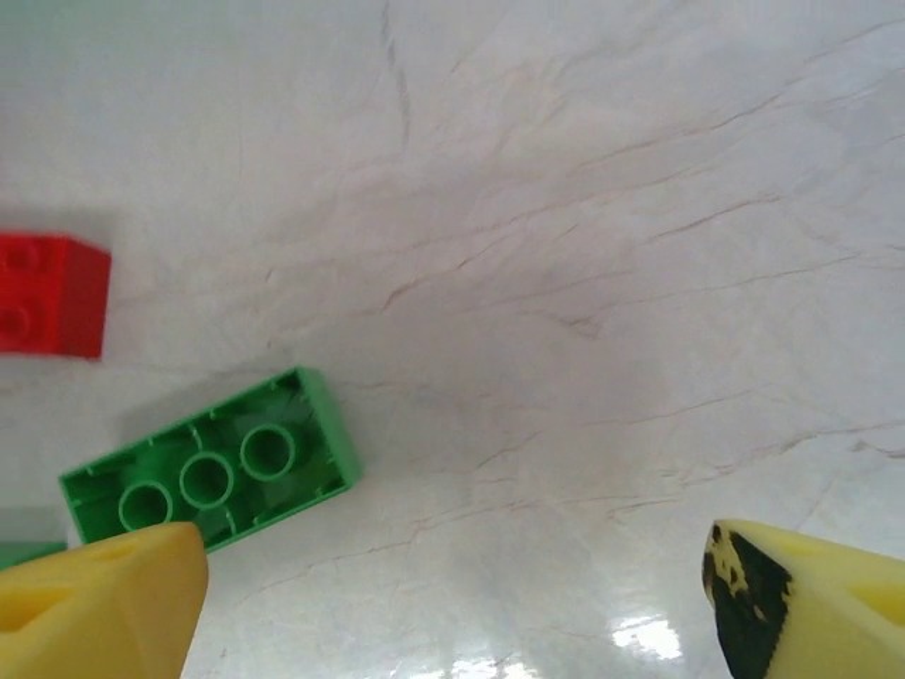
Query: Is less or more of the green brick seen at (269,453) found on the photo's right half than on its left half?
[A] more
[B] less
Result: [B] less
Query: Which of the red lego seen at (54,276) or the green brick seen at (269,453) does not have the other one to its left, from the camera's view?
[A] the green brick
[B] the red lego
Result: [B] the red lego
